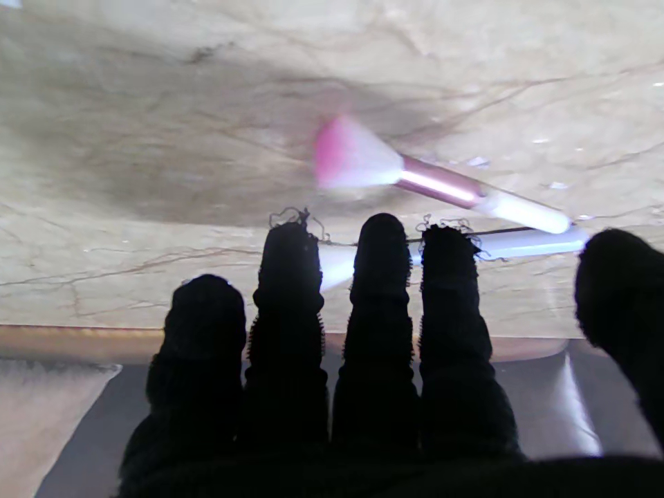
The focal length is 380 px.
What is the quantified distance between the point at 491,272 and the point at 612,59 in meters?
0.187

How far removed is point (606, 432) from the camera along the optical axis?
50.1 cm

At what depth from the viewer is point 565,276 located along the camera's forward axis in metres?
0.282

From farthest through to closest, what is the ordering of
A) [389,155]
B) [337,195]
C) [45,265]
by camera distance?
[45,265] > [337,195] > [389,155]

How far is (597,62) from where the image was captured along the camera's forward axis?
0.105 m

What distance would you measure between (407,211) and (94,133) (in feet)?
0.431

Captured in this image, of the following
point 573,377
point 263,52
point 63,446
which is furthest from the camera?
point 573,377

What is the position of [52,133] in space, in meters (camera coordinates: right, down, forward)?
(-0.095, -0.039, 0.131)

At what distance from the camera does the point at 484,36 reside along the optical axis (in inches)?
3.84

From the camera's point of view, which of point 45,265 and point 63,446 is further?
point 63,446

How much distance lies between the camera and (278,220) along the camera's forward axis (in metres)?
0.190

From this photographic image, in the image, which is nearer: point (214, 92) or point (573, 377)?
point (214, 92)

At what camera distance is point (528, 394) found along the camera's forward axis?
1.657 ft

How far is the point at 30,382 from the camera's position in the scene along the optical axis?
374mm

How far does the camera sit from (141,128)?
0.424 ft

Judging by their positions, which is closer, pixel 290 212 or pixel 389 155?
pixel 389 155

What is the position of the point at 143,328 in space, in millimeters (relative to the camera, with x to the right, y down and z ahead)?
(-199, 85, 407)

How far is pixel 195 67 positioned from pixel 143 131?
3.7cm

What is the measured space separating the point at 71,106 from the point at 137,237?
98mm

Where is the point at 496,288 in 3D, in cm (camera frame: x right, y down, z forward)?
(13.6, 3.2, 30.6)

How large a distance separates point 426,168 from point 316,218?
64 millimetres

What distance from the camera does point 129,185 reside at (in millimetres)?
160

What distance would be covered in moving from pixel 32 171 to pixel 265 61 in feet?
0.366
